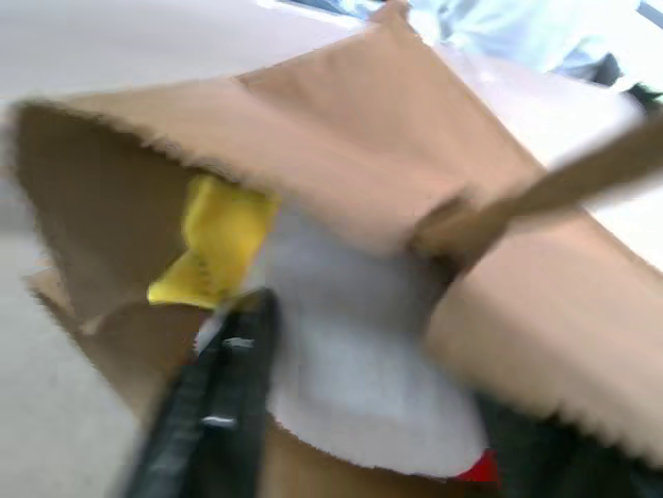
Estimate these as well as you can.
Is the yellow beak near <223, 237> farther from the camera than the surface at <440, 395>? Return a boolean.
true
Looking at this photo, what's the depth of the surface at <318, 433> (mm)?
88
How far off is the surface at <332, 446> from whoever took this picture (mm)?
87
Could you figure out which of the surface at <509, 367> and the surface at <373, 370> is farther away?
surface at <373, 370>
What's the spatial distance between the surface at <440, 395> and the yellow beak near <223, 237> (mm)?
69
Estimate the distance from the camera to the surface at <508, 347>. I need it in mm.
66
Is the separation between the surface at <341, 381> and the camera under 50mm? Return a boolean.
false
